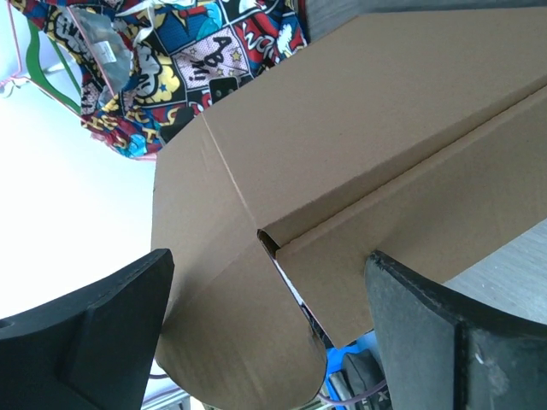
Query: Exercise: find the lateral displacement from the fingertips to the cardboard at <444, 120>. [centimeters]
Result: 6.8 centimeters right or so.
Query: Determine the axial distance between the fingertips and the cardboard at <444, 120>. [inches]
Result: Looks like 1.3 inches.
